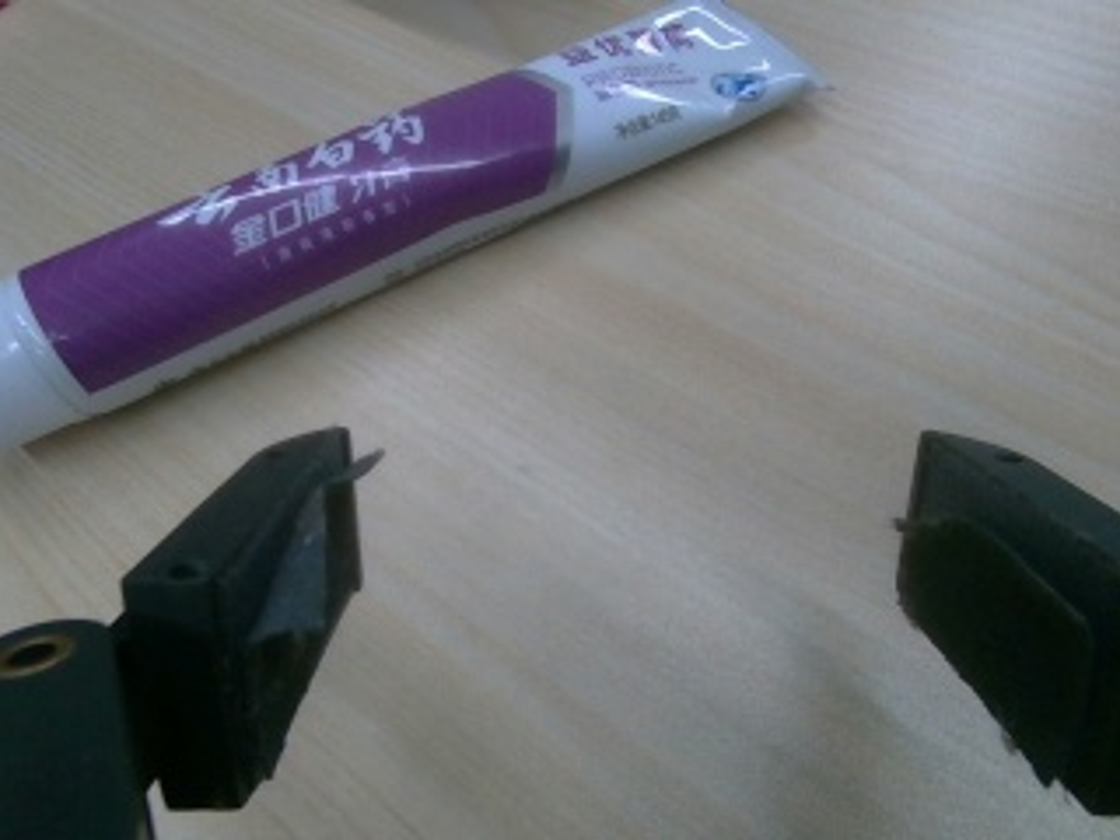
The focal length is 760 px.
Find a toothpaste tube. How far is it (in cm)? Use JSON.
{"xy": [124, 313], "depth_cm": 13.7}
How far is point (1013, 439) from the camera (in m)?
0.137
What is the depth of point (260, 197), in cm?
14.4
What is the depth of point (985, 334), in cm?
15.0
